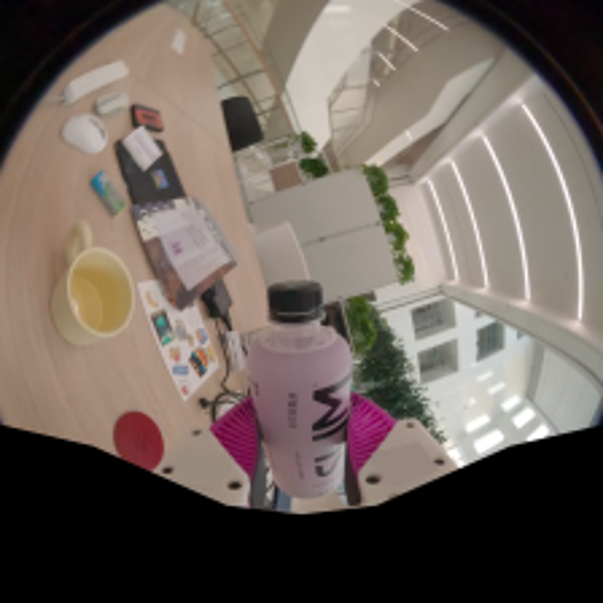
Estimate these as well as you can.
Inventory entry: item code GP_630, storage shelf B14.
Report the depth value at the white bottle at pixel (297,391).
Roughly 96 millimetres.
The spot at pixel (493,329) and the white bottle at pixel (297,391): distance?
Roughly 7085 millimetres.
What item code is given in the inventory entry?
The item code in the entry is GP_630.
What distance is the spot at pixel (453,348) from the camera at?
Roughly 5819 millimetres.
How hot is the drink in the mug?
I can't tell the drink's temperature from the photo.
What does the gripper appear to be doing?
It appears to be holding a bottle with a black cap near a table.
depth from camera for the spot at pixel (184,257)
Roughly 425 millimetres.
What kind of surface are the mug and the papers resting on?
A light wooden table.
